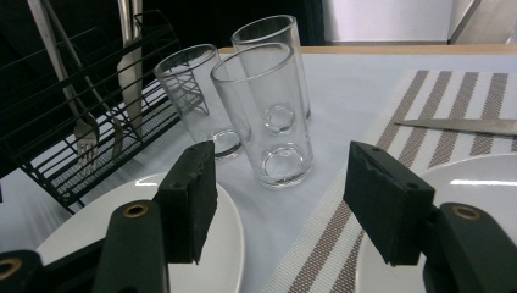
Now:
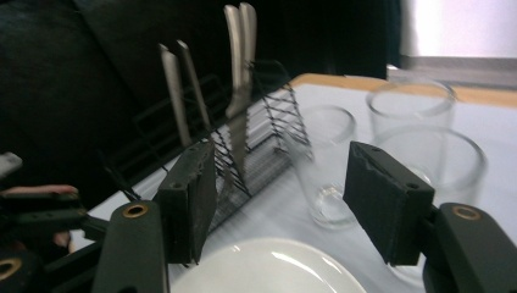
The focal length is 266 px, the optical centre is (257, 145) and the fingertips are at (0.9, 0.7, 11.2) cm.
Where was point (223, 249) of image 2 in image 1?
[121, 186]
